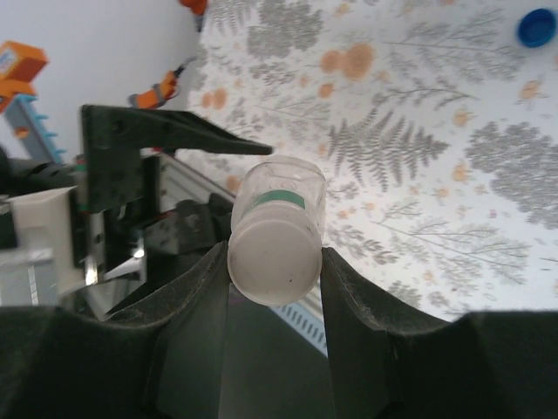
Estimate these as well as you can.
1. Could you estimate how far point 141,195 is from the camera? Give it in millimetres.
It's 238 millimetres away.
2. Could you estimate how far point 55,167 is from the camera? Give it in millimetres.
It's 237 millimetres away.
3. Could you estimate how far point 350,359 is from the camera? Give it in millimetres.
It's 91 millimetres away.
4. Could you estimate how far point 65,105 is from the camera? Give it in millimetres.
It's 607 millimetres away.
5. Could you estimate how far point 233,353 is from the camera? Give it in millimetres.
It's 630 millimetres away.
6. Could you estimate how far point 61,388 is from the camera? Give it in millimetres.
It's 40 millimetres away.
